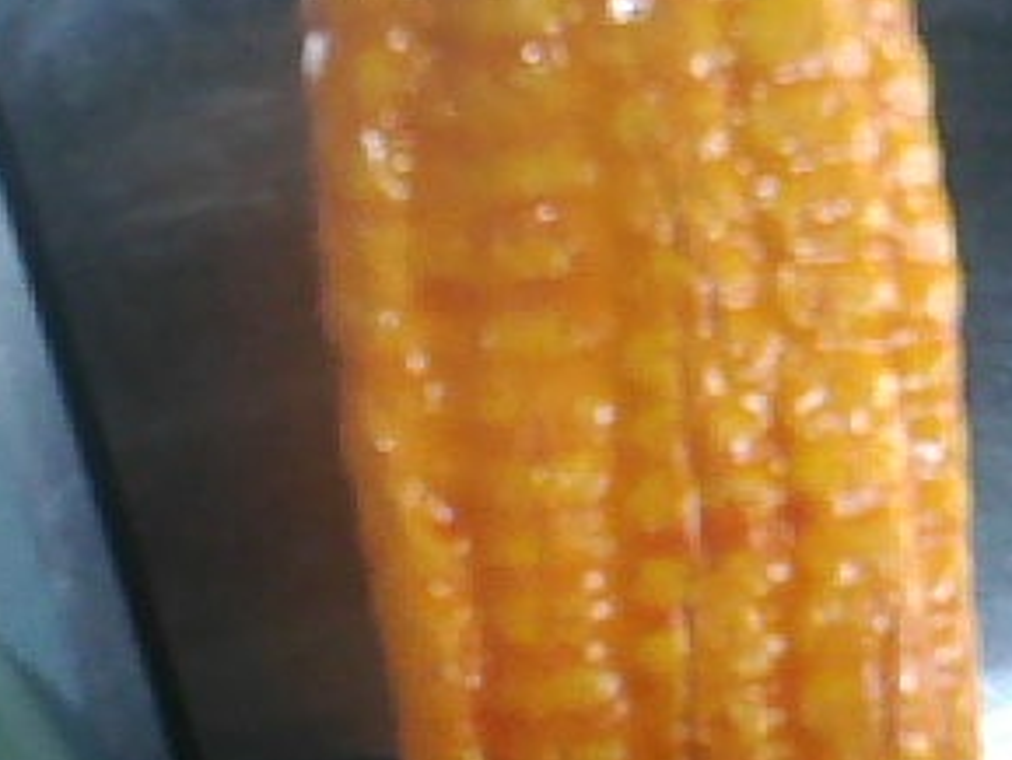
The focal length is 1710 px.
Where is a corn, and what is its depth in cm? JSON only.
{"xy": [646, 274], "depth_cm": 8.8}
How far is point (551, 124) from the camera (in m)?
0.088
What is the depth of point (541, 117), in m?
0.088
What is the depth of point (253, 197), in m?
0.144
